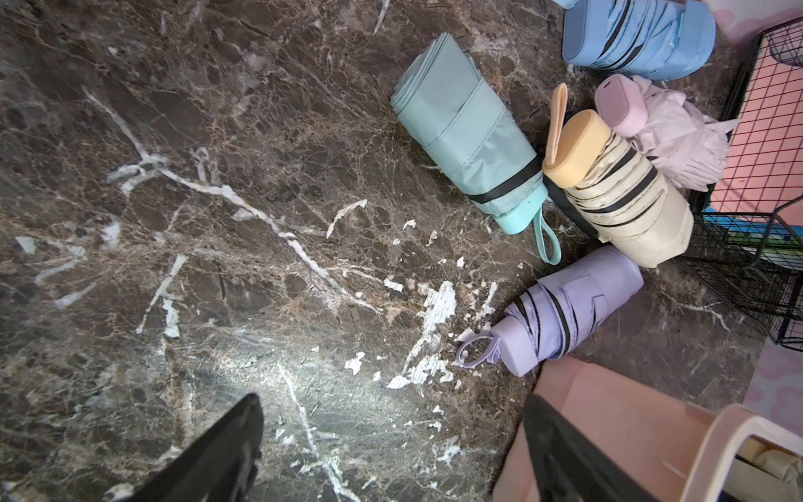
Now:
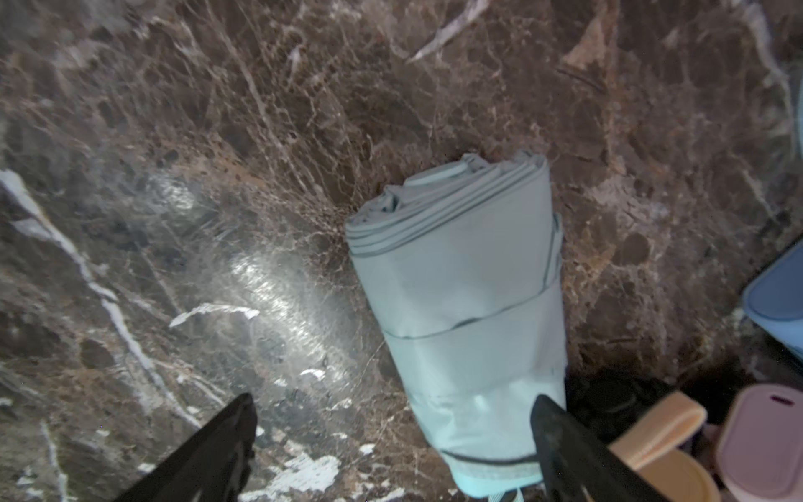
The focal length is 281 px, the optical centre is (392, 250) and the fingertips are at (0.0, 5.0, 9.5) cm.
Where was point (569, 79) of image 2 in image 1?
[435, 8]
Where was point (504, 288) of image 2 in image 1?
[464, 84]
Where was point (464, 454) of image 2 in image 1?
[502, 184]
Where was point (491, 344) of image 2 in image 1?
[475, 112]
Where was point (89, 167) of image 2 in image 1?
[260, 161]
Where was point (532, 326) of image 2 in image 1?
[485, 97]
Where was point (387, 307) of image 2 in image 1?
[427, 125]
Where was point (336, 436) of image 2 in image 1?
[440, 263]
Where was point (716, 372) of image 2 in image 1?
[584, 104]
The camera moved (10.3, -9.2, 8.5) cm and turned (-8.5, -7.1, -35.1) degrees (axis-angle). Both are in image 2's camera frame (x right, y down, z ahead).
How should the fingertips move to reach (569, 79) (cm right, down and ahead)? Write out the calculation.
In image 1: (435, 8)
Lens distortion: small, but non-square pixels can throw off triangulation
Estimated depth ~ 10.2 cm
Right of the camera ~ 6.5 cm
Down from the camera ~ -5.8 cm
From the fingertips = (right, down, depth) - fingertips = (6.5, -5.8, 10.2) - (0.0, 5.0, 9.5) = (6.5, -10.8, 0.7) cm
Between the fingers? no
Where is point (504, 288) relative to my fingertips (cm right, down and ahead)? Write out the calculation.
In image 1: (464, 84)
Lens distortion: small, but non-square pixels can throw off triangulation
Estimated depth ~ 9.1 cm
Right of the camera = (x - centre x) * depth / focal length = (504 - 392) * 9.1 / 281 = 3.6 cm
Down from the camera = (y - centre y) * depth / focal length = (288 - 250) * 9.1 / 281 = 1.2 cm
From the fingertips = (right, down, depth) - fingertips = (3.6, 1.2, 9.1) - (0.0, 5.0, 9.5) = (3.6, -3.8, -0.4) cm
Between the fingers? no
